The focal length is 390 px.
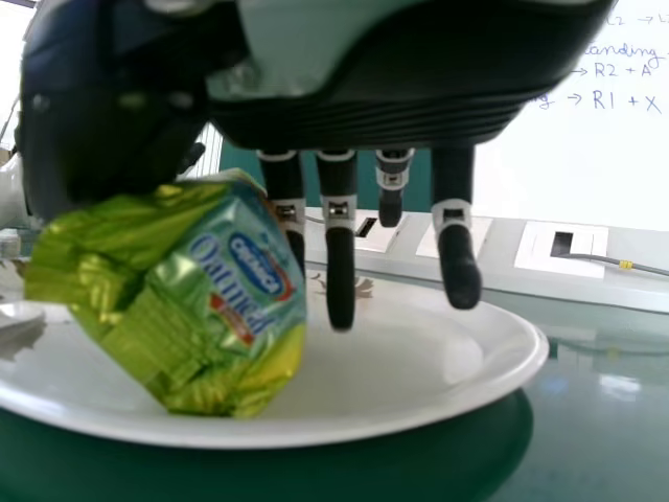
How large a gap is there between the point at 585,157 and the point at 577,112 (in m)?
0.070

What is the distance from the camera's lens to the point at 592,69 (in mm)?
487

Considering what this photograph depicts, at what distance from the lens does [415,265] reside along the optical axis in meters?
0.530

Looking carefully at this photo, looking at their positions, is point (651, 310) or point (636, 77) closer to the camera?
point (651, 310)

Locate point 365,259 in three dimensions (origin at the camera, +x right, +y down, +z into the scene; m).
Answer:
(0.013, 0.013, 0.575)

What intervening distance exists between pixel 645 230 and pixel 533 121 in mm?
230

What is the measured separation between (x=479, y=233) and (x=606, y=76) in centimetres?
30.7

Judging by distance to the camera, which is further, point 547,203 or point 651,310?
point 547,203

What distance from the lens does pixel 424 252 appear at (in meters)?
0.541

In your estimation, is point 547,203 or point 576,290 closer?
point 576,290

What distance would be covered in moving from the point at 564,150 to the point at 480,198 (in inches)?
5.83

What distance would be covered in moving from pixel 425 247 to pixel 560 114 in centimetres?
28.5

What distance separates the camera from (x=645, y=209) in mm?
444

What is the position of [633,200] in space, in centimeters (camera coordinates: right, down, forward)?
(37.6, -6.9, 45.4)

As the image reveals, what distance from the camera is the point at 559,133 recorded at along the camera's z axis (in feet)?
1.707

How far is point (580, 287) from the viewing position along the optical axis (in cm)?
41.4

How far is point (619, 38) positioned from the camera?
45.5 centimetres

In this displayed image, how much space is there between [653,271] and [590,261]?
3.12 inches

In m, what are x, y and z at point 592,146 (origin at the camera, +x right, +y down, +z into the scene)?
(0.335, -0.148, 0.491)

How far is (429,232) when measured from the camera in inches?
22.47

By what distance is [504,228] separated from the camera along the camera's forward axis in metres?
0.526
